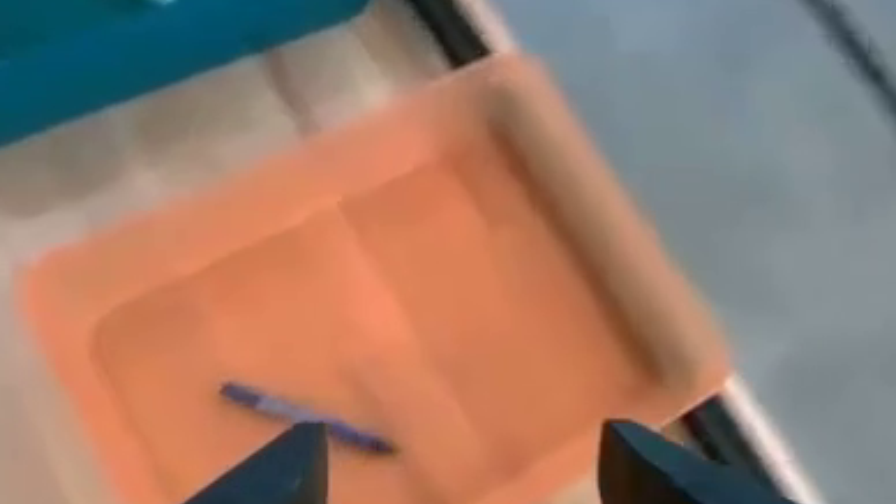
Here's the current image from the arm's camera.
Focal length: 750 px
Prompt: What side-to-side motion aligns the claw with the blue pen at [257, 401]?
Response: left 0.081 meters

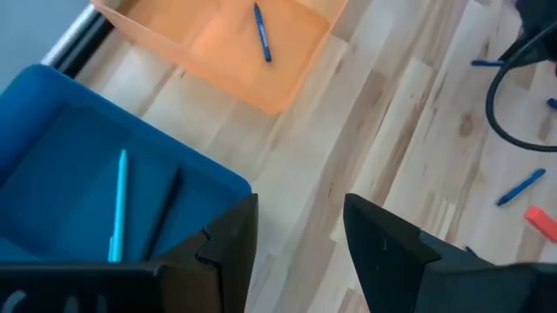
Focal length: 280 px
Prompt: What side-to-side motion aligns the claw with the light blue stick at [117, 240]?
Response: left 0.186 meters

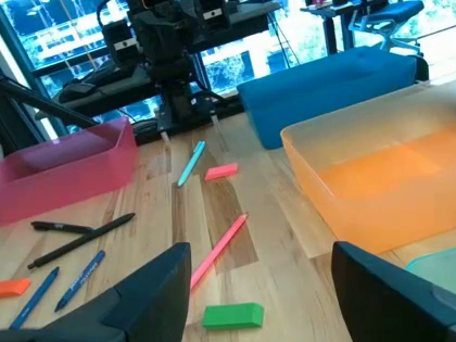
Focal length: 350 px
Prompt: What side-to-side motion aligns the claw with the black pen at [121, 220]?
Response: left 0.163 meters

